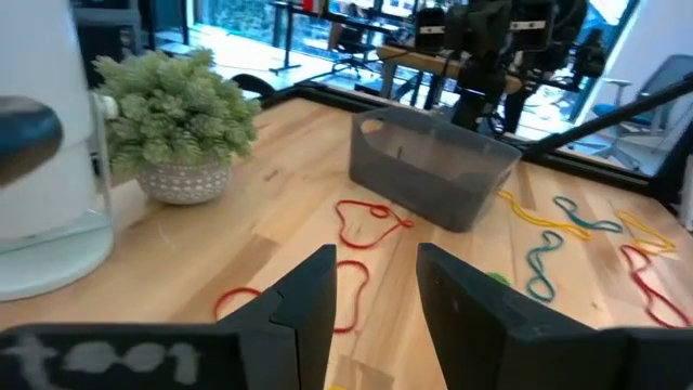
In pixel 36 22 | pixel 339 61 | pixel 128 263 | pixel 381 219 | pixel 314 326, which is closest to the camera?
pixel 314 326

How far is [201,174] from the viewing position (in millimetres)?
331

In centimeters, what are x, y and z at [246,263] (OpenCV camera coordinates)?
(-8.9, 5.6, 30.4)

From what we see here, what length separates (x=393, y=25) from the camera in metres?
3.410

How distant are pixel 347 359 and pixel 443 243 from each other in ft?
0.611

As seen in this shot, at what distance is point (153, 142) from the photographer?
287 millimetres

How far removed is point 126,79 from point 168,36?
4.466 metres

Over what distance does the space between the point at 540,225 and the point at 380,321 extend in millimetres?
296

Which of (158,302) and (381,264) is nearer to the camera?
(158,302)

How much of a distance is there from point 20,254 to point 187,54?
0.211m

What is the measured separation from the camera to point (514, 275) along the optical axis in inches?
13.98

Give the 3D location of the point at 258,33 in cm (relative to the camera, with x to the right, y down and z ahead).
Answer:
(-104.4, -191.4, 402.5)

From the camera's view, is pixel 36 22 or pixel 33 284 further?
pixel 33 284

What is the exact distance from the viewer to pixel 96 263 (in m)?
0.269

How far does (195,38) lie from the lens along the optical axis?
4099 mm

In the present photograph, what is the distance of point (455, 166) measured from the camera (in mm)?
507

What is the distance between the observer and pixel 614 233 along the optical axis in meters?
0.474

